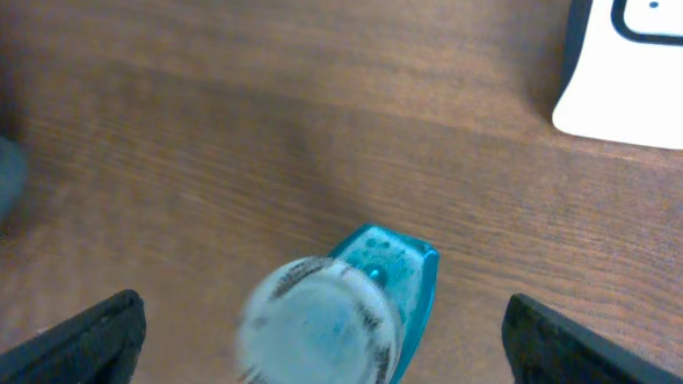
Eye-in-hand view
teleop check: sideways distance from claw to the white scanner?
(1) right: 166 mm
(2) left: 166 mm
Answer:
1
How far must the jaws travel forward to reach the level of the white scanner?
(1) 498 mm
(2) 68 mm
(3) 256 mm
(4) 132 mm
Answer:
4
